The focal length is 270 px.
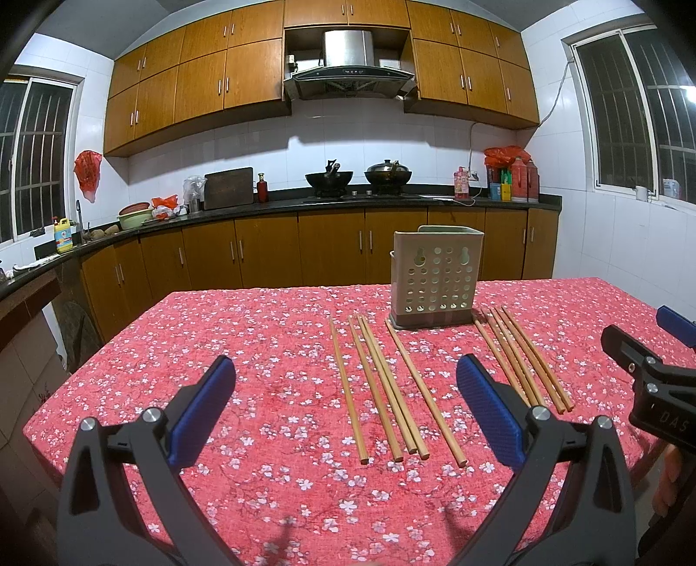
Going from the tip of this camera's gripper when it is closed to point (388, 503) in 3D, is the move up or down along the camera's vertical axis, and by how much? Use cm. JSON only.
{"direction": "down", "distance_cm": 12.2}

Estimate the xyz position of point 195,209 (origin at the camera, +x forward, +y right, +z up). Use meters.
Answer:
(1.799, -1.181, 0.582)

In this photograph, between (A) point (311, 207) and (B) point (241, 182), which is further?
(B) point (241, 182)

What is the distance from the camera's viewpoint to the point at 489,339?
32.7 cm

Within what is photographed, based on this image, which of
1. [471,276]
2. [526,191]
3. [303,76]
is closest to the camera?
[471,276]

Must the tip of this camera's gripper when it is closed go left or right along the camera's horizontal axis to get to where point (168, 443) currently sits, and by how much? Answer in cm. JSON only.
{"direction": "left", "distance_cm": 5.2}

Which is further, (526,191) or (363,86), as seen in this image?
(526,191)

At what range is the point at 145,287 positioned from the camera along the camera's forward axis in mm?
1453

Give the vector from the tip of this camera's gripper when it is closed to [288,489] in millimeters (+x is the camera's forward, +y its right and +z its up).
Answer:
(24, -44, -120)

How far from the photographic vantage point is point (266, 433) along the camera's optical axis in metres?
0.208

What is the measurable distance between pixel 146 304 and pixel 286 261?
1056 millimetres

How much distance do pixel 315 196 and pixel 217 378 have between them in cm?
181.2

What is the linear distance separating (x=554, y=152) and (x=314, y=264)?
2.021m

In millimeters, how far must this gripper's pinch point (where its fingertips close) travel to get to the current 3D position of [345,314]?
309

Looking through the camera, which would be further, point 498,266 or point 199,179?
point 199,179

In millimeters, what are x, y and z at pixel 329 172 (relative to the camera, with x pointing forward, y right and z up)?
(1503, -104, 666)

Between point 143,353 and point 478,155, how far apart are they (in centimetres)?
244.4

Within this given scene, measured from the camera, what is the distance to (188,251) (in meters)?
1.445

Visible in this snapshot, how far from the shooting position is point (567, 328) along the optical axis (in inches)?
13.01

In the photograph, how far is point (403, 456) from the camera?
0.587 ft

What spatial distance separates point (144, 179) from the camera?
1.749m

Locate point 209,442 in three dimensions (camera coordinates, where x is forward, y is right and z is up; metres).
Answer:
(0.189, -0.125, -0.144)

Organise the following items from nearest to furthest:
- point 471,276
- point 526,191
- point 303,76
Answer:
1. point 471,276
2. point 303,76
3. point 526,191

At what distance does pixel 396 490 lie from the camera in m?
0.153

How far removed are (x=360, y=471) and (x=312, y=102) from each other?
2188 mm

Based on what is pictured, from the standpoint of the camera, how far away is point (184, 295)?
0.532 m

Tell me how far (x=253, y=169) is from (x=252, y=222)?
27.35 inches
